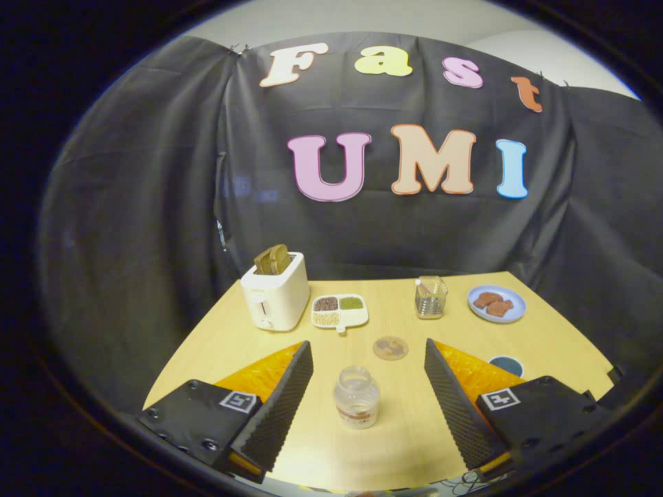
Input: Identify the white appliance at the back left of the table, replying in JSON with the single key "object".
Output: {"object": "toaster"}
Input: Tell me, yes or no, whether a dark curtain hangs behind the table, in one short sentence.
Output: Yes, a dark curtain hangs behind the table.
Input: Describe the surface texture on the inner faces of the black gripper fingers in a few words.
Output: Fine ridges
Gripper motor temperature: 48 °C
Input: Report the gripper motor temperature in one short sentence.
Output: The gripper motor temperature is 48 °C.
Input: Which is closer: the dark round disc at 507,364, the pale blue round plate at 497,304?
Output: The dark round disc, by the look of it.
